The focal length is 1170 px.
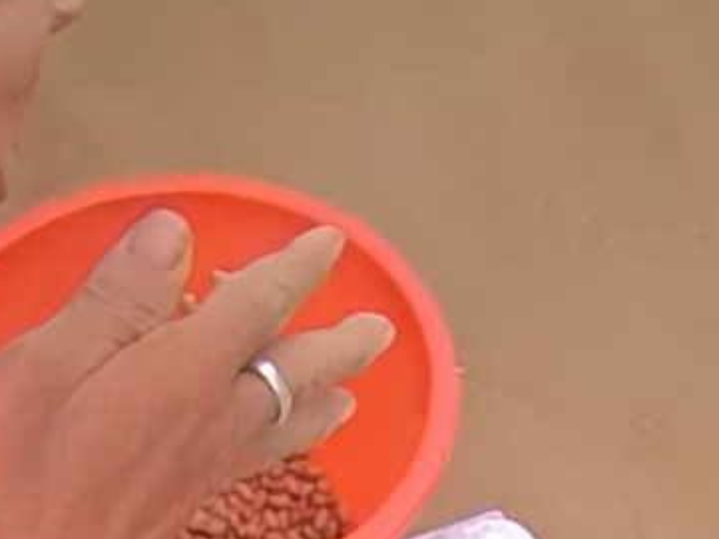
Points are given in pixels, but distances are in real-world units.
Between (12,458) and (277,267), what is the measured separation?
3.74 inches

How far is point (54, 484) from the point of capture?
25.3cm

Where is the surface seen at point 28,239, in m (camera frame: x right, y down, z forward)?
(-0.189, -0.017, 0.664)

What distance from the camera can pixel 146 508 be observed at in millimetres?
267

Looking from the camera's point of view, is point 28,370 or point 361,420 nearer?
point 28,370

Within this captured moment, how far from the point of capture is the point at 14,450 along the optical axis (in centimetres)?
25.6

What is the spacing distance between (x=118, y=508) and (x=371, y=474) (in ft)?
1.856

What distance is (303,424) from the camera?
351 mm

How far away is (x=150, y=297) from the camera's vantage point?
294 mm

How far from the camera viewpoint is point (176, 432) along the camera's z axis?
274 mm

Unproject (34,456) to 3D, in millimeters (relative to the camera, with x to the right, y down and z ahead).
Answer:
(-72, 42, 256)

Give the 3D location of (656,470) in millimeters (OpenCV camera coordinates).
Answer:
(232, 158, 921)

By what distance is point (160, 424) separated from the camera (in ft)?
0.891

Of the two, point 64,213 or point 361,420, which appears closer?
point 64,213

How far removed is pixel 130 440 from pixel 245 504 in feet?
1.815

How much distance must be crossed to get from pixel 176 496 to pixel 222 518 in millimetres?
539

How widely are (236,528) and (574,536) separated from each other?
0.852 ft

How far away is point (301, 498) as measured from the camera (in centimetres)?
82.6

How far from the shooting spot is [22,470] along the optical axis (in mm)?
253

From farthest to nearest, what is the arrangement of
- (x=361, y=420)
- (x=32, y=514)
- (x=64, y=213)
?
(x=361, y=420) > (x=64, y=213) > (x=32, y=514)

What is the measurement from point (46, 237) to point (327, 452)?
0.868ft

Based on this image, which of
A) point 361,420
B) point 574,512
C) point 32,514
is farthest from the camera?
point 574,512
